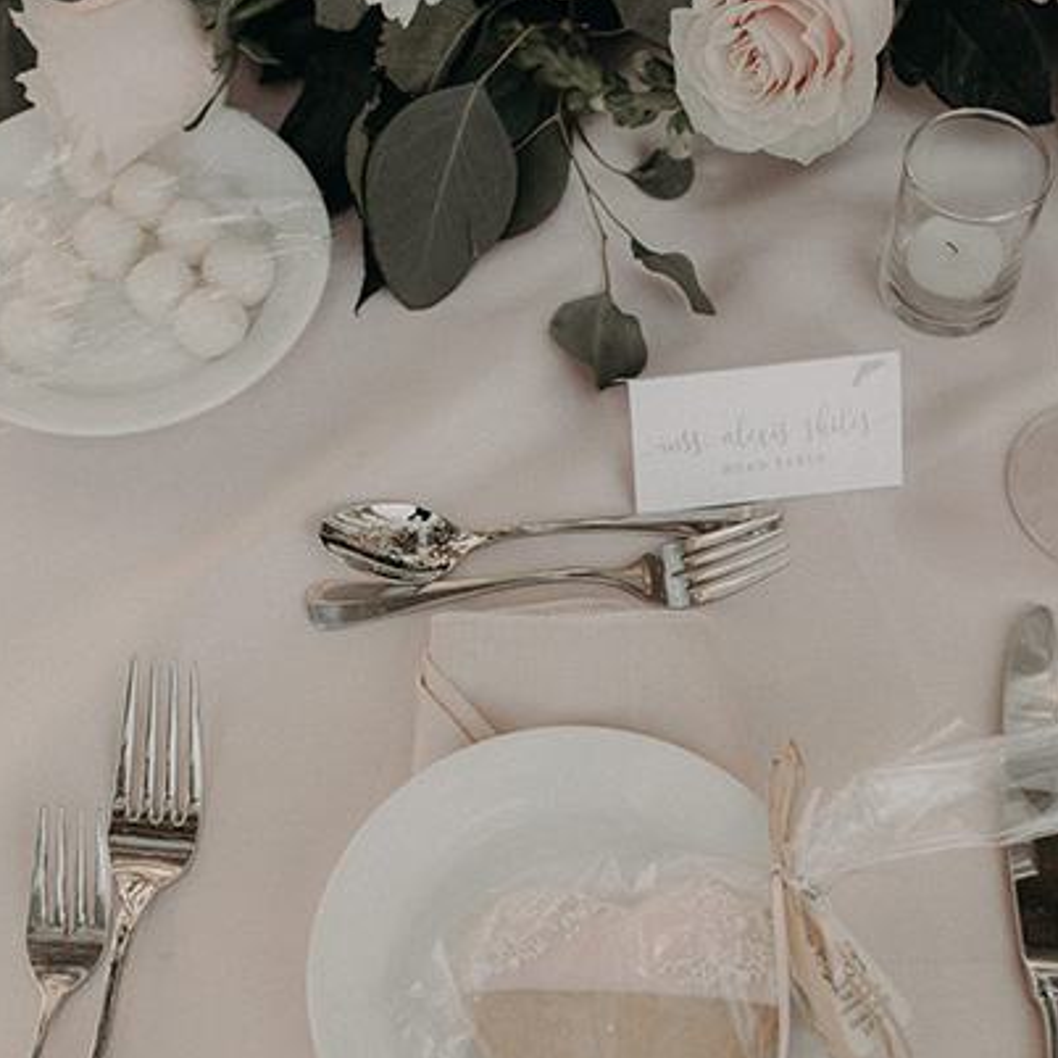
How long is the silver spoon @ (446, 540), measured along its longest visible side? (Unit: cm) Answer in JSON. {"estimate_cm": 15.3}
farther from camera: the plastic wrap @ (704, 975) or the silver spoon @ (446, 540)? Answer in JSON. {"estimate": "silver spoon"}
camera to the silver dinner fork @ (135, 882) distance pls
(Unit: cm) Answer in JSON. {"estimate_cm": 66.1}
